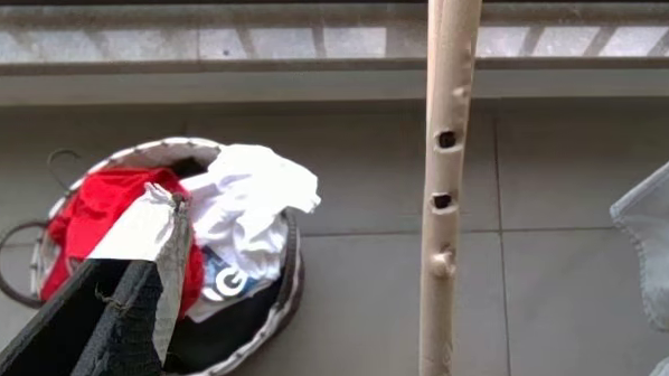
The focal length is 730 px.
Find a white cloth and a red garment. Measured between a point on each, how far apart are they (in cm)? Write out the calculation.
White cloth: at (252, 185), depth ≈ 100.1 cm
Red garment: at (113, 188), depth ≈ 98.5 cm
Difference in the image plane ≈ 18.5 cm
Depth difference = 100.1 − 98.5 = 1.6 cm
Straight-line distance = √(difference in the image plane² + depth difference²) = √(18.5² + 1.6²) = 18.6 cm
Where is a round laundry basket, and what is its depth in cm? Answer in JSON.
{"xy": [168, 151], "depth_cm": 104.2}
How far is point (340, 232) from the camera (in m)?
1.352
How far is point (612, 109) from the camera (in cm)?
137.4
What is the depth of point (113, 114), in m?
1.367
